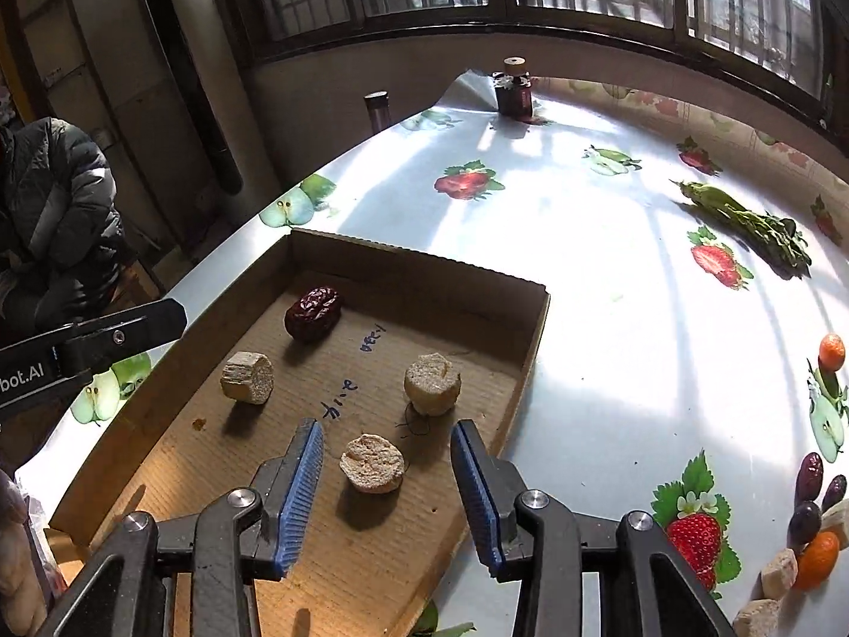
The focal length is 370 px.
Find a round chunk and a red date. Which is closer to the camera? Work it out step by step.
Round chunk: pixel (372, 462), depth ≈ 16.0 cm
Red date: pixel (314, 313), depth ≈ 22.9 cm
Comparison: 16.0 < 22.9
Answer: round chunk
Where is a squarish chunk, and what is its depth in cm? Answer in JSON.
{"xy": [248, 377], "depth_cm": 19.5}
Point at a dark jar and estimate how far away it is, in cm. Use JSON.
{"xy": [516, 90], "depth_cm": 42.6}
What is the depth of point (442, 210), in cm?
32.0
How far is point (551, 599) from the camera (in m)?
0.04
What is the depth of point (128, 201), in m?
1.40
